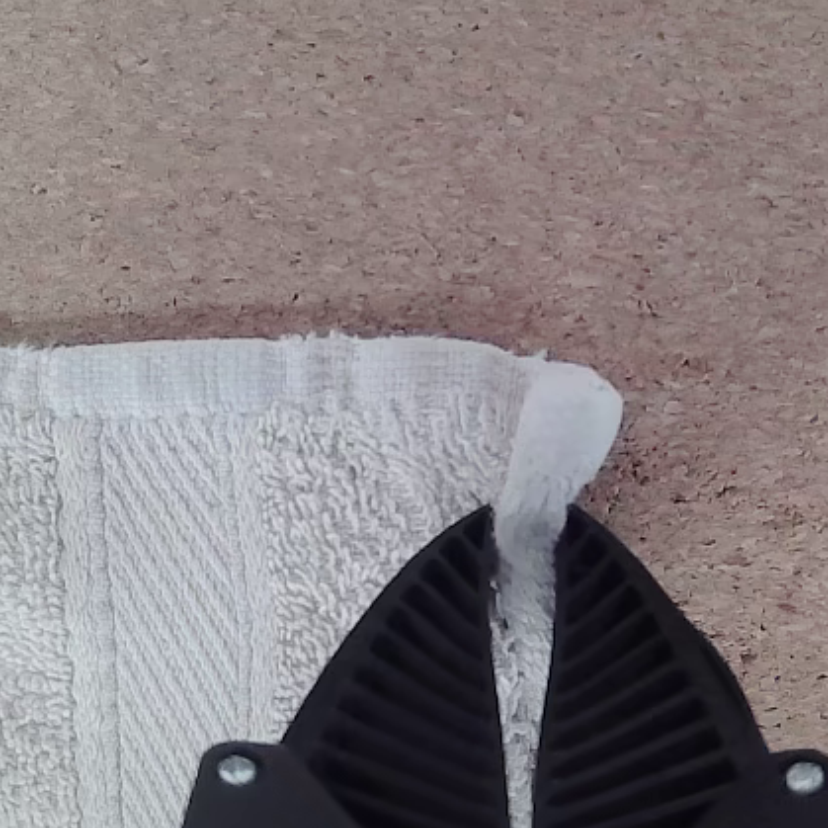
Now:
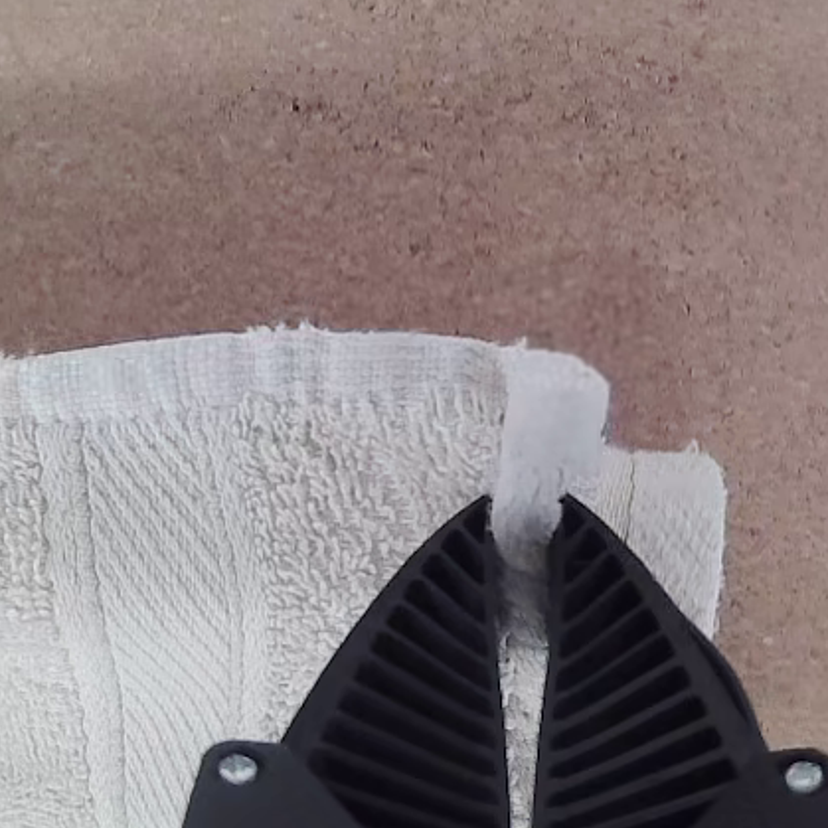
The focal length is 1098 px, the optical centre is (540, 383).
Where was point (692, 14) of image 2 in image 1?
[781, 524]
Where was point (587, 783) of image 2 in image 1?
on the gripper
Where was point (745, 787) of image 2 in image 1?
on the gripper
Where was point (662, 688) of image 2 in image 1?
on the gripper
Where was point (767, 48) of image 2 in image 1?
out of view
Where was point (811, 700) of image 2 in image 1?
out of view
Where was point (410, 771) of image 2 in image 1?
on the gripper
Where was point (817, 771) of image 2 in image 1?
on the gripper
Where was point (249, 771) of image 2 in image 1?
on the gripper
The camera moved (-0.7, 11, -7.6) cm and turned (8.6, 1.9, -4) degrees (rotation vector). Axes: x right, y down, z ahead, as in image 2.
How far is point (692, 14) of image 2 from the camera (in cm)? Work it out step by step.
Same point in image 1: (781, 524)
Lens distortion: too large to triangulate
Estimated depth ≈ 20.1 cm
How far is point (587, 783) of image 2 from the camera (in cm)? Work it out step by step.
Same point in image 1: it moves with the camera, so can't triangulate
Estimated depth ≈ 10.4 cm
